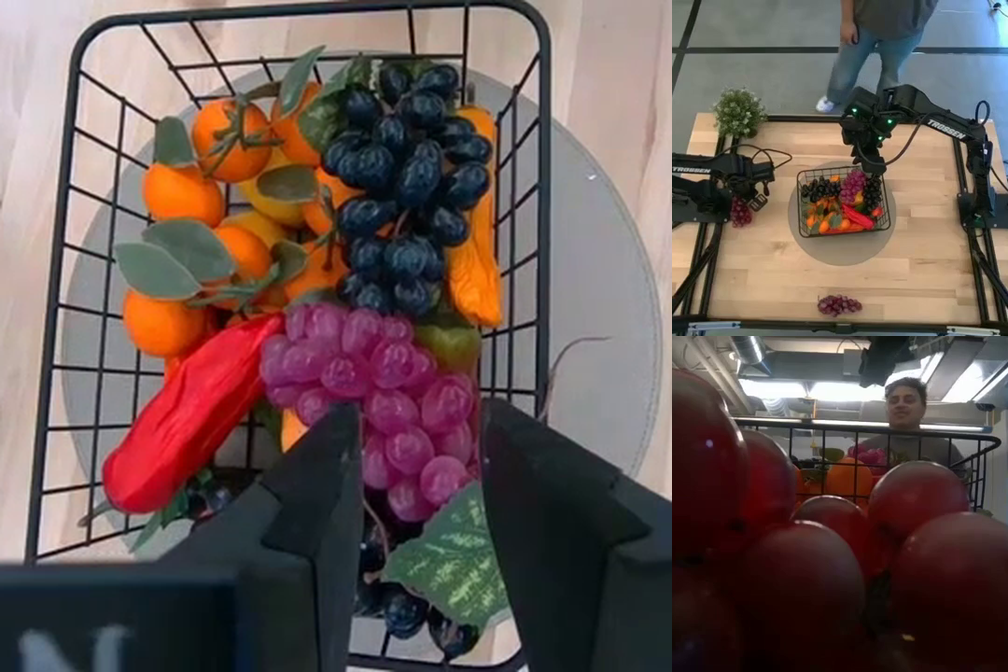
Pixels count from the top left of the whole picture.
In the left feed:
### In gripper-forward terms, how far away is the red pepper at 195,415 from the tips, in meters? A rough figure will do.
0.17

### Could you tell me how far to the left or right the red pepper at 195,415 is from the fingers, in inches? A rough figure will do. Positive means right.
-4

